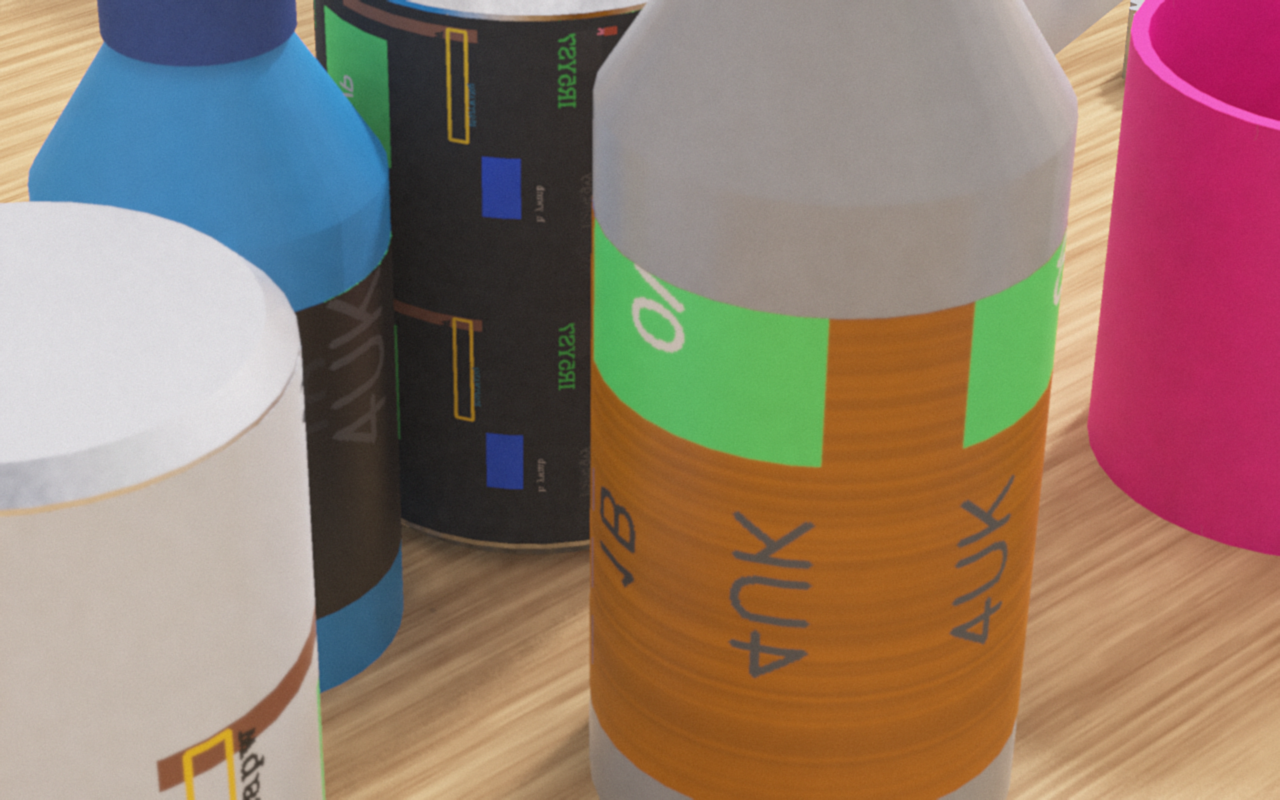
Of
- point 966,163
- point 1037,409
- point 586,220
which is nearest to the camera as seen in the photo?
point 966,163

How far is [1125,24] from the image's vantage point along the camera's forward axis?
2.358ft

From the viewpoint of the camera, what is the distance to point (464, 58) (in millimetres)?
465

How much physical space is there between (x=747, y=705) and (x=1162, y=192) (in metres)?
0.137

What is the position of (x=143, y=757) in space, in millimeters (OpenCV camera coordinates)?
(-62, 45, 364)

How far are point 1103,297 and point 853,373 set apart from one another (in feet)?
0.520

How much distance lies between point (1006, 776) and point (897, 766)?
33 millimetres

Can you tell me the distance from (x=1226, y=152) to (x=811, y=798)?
138 millimetres

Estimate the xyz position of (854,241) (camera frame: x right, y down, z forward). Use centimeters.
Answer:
(2.8, -2.1, 38.3)

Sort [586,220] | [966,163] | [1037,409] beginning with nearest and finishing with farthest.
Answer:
1. [966,163]
2. [1037,409]
3. [586,220]

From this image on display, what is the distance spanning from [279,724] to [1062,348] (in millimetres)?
247

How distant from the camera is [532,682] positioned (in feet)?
1.598

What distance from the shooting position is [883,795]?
0.433m

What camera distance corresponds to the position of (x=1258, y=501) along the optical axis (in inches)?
20.38

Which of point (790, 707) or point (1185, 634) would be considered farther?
point (1185, 634)

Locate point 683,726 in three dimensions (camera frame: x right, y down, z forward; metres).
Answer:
(0.006, 0.048, 0.433)

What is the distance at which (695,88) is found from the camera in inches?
15.25

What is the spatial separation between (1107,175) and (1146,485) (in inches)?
5.28

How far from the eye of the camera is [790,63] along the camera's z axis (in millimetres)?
381

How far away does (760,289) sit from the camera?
38.9cm

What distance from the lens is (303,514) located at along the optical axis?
37.9cm

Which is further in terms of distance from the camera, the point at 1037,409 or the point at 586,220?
the point at 586,220
